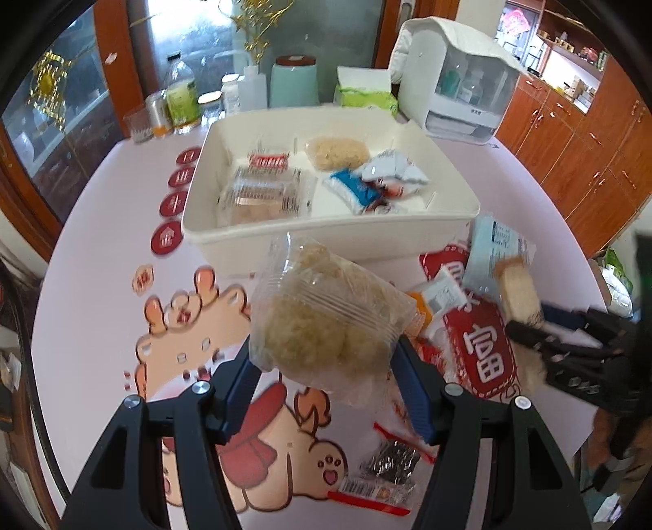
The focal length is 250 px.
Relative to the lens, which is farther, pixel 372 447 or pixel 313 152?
pixel 313 152

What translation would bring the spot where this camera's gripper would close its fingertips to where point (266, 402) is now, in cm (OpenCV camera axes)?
(-5.4, 8.3, 7.9)

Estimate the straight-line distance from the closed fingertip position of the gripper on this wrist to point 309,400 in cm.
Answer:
11.8

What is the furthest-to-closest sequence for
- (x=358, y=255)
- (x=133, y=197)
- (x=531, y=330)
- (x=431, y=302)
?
(x=133, y=197) → (x=358, y=255) → (x=431, y=302) → (x=531, y=330)

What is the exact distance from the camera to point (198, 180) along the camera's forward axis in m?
0.237

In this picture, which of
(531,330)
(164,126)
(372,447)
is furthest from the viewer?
(164,126)

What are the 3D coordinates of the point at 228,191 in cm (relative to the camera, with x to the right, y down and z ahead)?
(-11.9, -10.5, 28.3)

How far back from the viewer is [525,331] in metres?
0.152

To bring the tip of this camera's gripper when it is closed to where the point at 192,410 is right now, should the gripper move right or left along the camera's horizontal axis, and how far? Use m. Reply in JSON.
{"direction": "left", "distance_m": 0.038}

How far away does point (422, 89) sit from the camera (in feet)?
1.302

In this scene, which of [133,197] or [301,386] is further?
[133,197]

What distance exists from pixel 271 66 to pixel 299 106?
15.7 centimetres

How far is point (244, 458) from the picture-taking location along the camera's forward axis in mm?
180

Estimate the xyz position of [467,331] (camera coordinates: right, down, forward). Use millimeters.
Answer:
(170, 66, 259)

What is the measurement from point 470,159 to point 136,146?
794 mm

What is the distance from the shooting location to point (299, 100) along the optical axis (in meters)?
0.440

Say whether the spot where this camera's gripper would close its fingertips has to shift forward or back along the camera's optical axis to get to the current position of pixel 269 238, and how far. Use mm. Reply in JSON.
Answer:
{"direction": "forward", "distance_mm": 85}

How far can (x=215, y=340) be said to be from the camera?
0.770 ft

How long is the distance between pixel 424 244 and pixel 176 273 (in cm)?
30.0

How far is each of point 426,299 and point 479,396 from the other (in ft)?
0.446

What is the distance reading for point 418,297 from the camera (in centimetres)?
22.9

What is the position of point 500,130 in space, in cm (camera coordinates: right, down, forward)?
(155.1, -128.3, 152.1)

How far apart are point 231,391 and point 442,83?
0.583m

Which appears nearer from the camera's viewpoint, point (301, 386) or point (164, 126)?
point (301, 386)

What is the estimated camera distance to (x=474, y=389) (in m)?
0.224

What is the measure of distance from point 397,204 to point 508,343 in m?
0.251

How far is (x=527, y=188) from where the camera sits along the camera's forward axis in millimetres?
445
